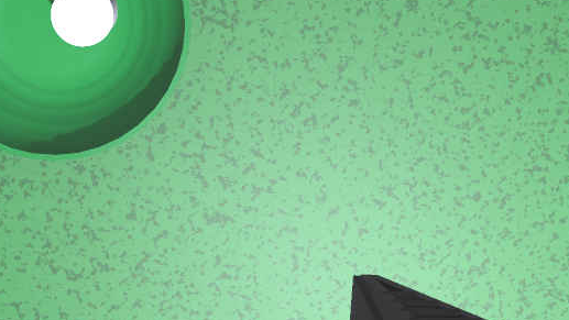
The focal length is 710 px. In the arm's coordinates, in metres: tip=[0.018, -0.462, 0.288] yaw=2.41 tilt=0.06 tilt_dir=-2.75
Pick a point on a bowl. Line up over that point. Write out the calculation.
Bowl: at (12, 36)
Going straight down, the gripper lands at: (163, 96)
Offset right in the image ≈ -0.080 m
Offset up in the image ≈ 0.025 m
Image right, in the arm's axes = (cos(yaw), sin(yaw)) = (cos(2.41), sin(2.41)) = (-0.744, 0.668)
Image up, in the arm's axes = (-sin(yaw), cos(yaw)) = (-0.668, -0.744)
Move = offset right × image right + offset up × image up = -0.080 × (-0.744, 0.668) + 0.025 × (-0.668, -0.744) = (0.043, -0.072) m
New position = tip + move = (0.018, -0.462) + (0.043, -0.072) = (0.061, -0.534) m
Distance to move = √(0.043² + (-0.072)²) = 0.084 m
Already lined up (within 0.02 m)? 0.084 ≥ 0.02, so no
